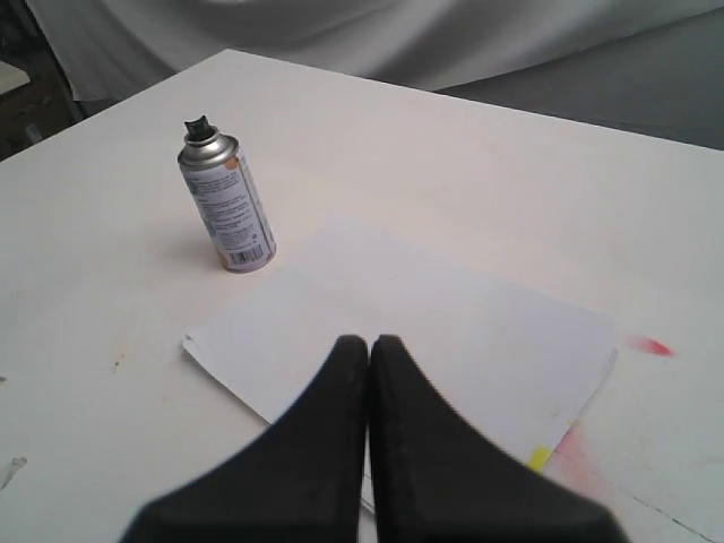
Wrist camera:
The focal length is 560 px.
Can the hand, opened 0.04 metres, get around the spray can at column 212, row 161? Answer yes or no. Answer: No
